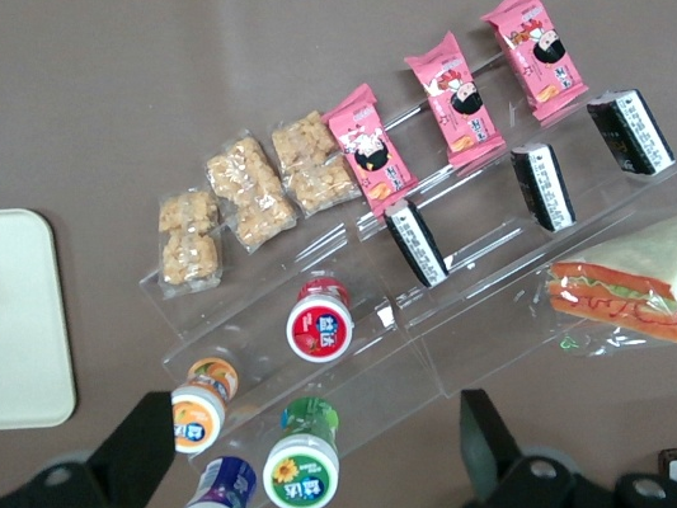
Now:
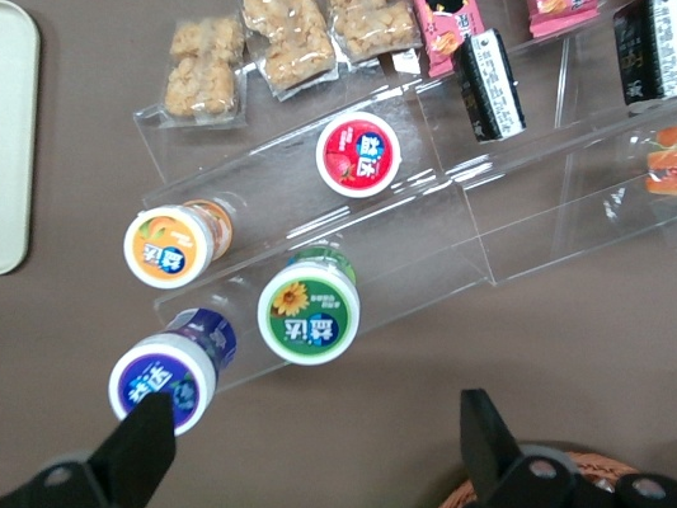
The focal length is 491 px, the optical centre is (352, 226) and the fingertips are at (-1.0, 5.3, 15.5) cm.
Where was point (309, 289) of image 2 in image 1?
[297, 462]
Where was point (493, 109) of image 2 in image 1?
[420, 266]
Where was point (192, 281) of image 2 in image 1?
[213, 443]
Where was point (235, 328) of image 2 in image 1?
[253, 462]
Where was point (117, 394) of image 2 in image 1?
out of view
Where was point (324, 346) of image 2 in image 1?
[316, 498]
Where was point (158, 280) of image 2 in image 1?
[187, 447]
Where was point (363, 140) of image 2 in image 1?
[321, 320]
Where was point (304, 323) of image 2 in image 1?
[298, 485]
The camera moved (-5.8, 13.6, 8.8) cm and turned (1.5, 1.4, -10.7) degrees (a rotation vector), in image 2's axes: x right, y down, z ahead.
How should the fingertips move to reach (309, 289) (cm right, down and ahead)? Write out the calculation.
In image 1: (297, 462)
Lens distortion: small
With the camera's turn undone = (297, 462) rotated by (-1.5, -1.4, 10.7) degrees = (239, 463)
Disparity in y = 463 - 289 = 174 px
Pixels from centre = 463 - 226 = 237 px
Depth = (focal length * move down - pixels from centre * move ahead) / disparity = (491 * 13.6 - 237 * 8.8) / 174 = (6677.6 - 2085.6) / 174 = 4592 / 174 = 26.4 cm
Right of the camera = (x - centre x) * depth / focal length = (309 - 352) * 26.4 / 491 = -2.3 cm
Down from the camera = (y - centre y) * depth / focal length = (289 - 226) * 26.4 / 491 = 3.4 cm
From the fingertips = (right, down, depth) - fingertips = (-2.3, 3.4, 26.4) - (-1.0, 5.3, 15.5) = (-1.3, -1.9, 10.9) cm
Is that point where the fingertips would close? no
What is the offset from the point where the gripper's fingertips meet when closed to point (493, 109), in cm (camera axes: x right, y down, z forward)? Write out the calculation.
In image 1: (420, 266)
Lens distortion: small
With the camera's turn undone = (420, 266) rotated by (-1.5, -1.4, 10.7) degrees = (398, 290)
Disparity in y = 290 - 109 = 181 px
Pixels from centre = 290 - 226 = 64 px
Depth = (focal length * move down - pixels from centre * move ahead) / disparity = (491 * 13.6 - 64 * 8.8) / 181 = (6677.6 - 563.2) / 181 = 6114.4 / 181 = 33.8 cm
Right of the camera = (x - centre x) * depth / focal length = (493 - 352) * 33.8 / 491 = 9.7 cm
Down from the camera = (y - centre y) * depth / focal length = (109 - 226) * 33.8 / 491 = -8.1 cm
From the fingertips = (right, down, depth) - fingertips = (9.7, -8.1, 33.8) - (-1.0, 5.3, 15.5) = (10.7, -13.4, 18.3) cm
Is that point where the fingertips would close? no
